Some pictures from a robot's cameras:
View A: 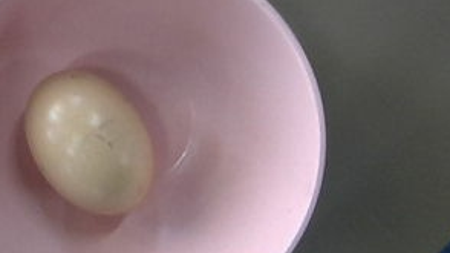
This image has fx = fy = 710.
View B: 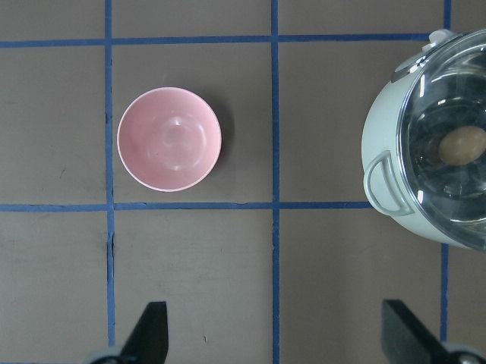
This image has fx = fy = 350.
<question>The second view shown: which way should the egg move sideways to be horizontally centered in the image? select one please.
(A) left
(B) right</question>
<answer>A</answer>
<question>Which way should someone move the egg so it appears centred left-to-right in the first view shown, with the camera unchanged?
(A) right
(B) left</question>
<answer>A</answer>
